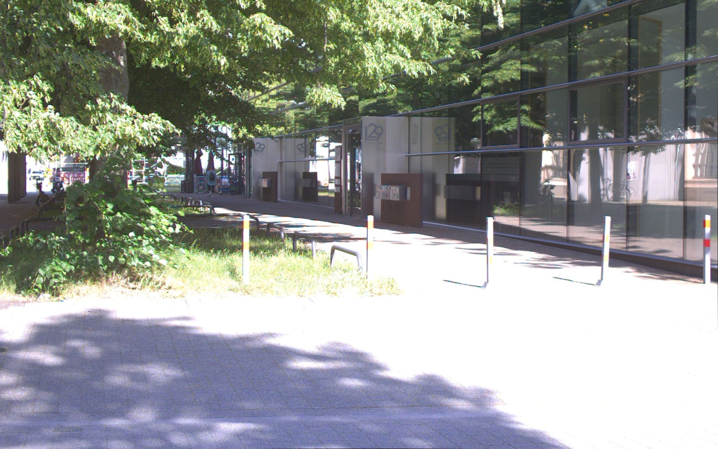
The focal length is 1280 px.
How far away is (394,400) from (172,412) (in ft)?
5.38

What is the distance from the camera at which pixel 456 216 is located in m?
33.5

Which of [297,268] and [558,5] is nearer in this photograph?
[297,268]

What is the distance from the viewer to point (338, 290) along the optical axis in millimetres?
15538

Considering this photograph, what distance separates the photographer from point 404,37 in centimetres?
1667

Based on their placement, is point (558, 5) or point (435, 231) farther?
point (558, 5)

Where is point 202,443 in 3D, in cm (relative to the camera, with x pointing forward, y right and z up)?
(793, -95, -137)

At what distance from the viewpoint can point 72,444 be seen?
25.7 ft

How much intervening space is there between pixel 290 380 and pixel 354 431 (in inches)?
74.1

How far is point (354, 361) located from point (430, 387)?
3.88 ft

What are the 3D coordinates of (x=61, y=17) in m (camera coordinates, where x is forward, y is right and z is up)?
(12.08, -2.79, 1.89)

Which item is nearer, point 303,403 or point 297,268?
point 303,403

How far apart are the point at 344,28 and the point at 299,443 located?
31.1ft

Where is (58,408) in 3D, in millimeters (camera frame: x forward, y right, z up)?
(8971, -2088, -1307)

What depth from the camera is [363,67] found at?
1725 centimetres

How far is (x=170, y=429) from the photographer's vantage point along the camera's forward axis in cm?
846

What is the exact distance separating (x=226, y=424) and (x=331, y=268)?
31.5 feet

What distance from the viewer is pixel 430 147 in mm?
33424

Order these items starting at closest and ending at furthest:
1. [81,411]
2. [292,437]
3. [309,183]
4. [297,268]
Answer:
[292,437] → [81,411] → [297,268] → [309,183]

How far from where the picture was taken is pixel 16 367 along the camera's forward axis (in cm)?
1031

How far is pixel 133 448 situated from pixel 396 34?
390 inches

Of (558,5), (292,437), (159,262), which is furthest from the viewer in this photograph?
(558,5)

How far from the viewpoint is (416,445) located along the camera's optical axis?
7917 millimetres
